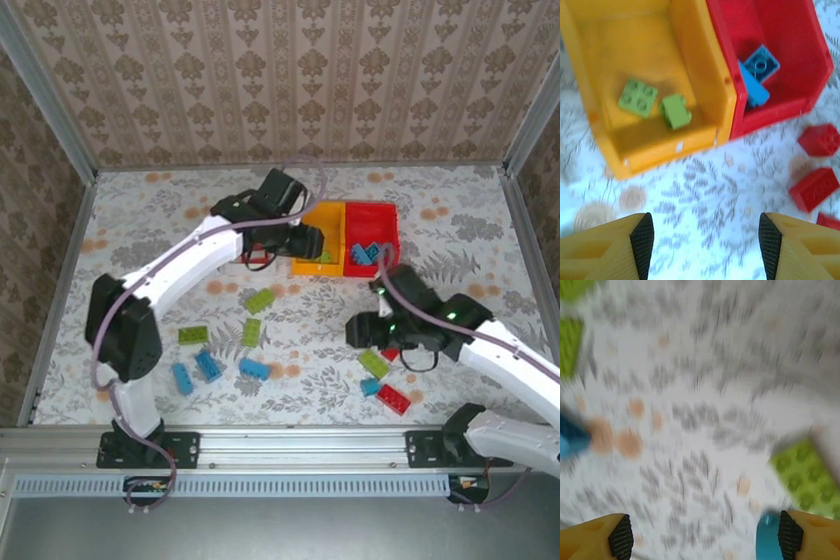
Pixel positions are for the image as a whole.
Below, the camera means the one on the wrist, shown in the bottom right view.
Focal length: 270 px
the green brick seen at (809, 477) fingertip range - 0.121 m
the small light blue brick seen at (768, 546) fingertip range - 0.124 m
